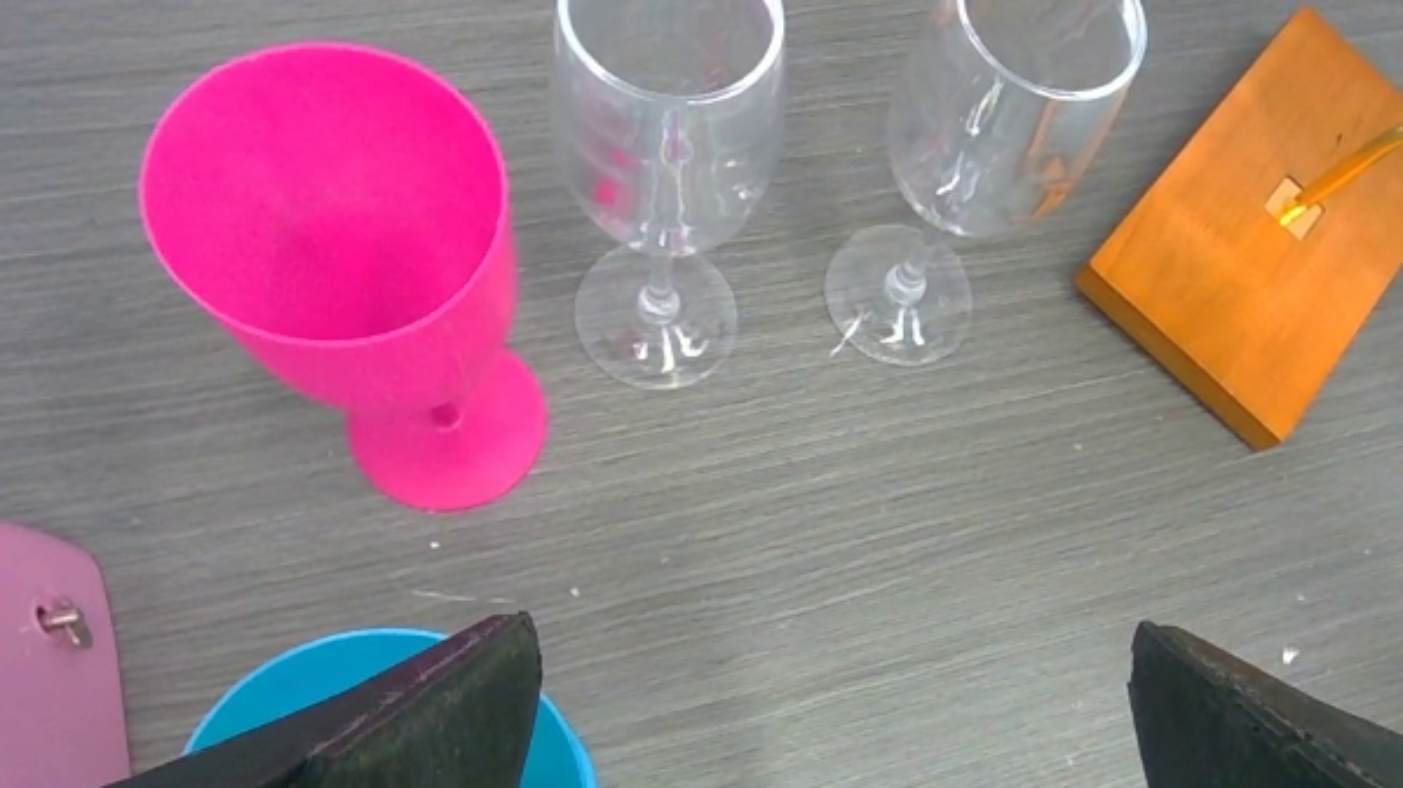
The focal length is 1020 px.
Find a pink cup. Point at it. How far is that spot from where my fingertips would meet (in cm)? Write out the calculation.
Where the fingertips would meet: at (827, 641), depth ≈ 14.9 cm
Pink cup: at (320, 184), depth ≈ 28.6 cm
Forward = object depth - fingertip depth = 28.6 - 14.9 = 13.7 cm
Right of the fingertips ≈ -14.7 cm
Down from the fingertips ≈ -11.3 cm
Distance = √(forward² + right² + down²) = √(13.7² + (-14.7)² + (-11.3)²) = 23.1 cm
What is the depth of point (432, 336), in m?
0.245
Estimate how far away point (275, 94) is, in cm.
25.7
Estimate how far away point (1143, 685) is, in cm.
14.3
